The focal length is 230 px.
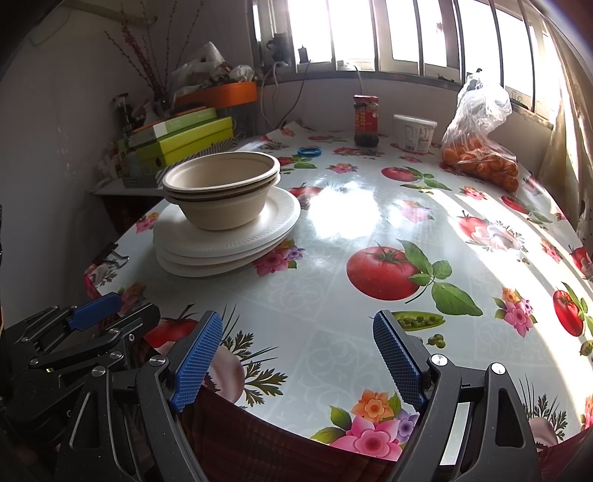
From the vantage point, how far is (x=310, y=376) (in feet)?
0.418

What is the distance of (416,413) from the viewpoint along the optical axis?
0.096m

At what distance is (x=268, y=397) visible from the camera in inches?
4.61

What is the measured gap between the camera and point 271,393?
0.392 ft

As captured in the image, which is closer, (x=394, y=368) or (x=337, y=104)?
(x=394, y=368)

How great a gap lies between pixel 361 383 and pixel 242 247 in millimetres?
145

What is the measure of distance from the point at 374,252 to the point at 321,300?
78mm

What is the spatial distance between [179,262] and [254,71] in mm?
745

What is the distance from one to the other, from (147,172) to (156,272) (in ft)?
1.494

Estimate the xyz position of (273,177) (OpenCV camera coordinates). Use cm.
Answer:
(-2.2, -7.4, 21.5)

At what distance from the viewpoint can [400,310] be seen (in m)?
0.158

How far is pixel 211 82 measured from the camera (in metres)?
0.577

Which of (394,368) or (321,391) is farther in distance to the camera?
(321,391)

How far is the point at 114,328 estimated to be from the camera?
0.333 ft

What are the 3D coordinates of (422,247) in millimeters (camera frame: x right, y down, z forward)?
(130, -5, 210)

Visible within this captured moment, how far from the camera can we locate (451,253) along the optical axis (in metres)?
0.199

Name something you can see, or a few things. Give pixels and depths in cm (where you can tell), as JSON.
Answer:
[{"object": "bench", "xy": [334, 296], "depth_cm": 17.7}, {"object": "blue ring", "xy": [310, 152]}, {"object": "white tub", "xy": [414, 132], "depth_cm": 44.5}, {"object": "jar", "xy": [366, 120], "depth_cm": 47.7}]

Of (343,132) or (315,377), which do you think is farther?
(343,132)
